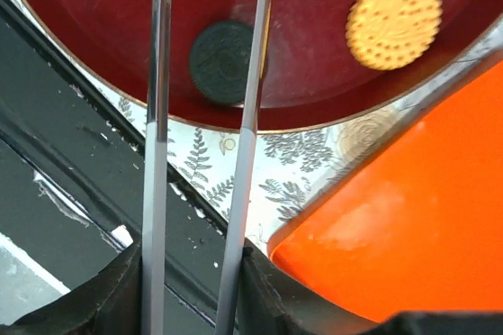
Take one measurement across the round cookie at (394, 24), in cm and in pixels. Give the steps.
Actual size: about 4.9 cm
Edges: (347, 24), (439, 24)
Apparent size = 439 - 347 = 92 px
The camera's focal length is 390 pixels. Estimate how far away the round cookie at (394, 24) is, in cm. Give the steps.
Depth = focal length * actual size / apparent size = 390 * 4.9 / 92 = 20.8 cm
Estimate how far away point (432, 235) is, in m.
0.273
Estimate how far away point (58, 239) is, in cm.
28.2
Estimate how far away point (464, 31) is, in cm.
21.3
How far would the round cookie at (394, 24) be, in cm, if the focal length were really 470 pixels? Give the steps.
Depth = focal length * actual size / apparent size = 470 * 4.9 / 92 = 25.0 cm
